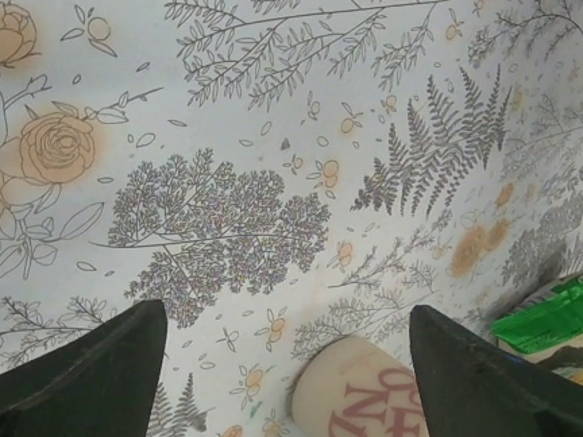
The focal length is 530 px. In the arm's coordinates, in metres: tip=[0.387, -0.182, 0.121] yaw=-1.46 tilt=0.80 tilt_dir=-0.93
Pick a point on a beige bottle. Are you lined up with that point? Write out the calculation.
Beige bottle: pixel (356, 402)
Going straight down, the gripper lands at: (125, 203)
Error right in the image ≈ 0.103 m
Error up in the image ≈ -0.144 m
Image right, in the arm's axes = (cos(yaw), sin(yaw)) = (cos(-1.46), sin(-1.46)) = (0.111, -0.994)
Image up, in the arm's axes = (-sin(yaw), cos(yaw)) = (0.994, 0.111)
Move = error right × image right + error up × image up = 0.103 × (0.111, -0.994) + (-0.144) × (0.994, 0.111) = (-0.132, -0.118) m
New position = tip + move = (0.387, -0.182) + (-0.132, -0.118) = (0.255, -0.300) m
Distance to move = √((-0.132)² + (-0.118)²) = 0.177 m
Lined up (within 0.02 m)? 0.177 ≥ 0.02, so no
